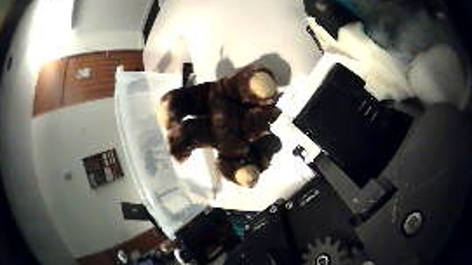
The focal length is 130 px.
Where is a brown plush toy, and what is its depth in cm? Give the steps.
Pixel: (225, 114)
Edges: (211, 83), (244, 186)
Size in pixels = sqrt((244 - 211)^2 + (186 - 83)^2) = 108 px
Physical size: about 16.3 cm
Distance = focal length * physical size / size in pixels = 130 * 16.3 / 108 = 19.6 cm
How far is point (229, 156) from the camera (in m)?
0.189
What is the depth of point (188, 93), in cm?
19.0
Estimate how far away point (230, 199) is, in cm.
33.5
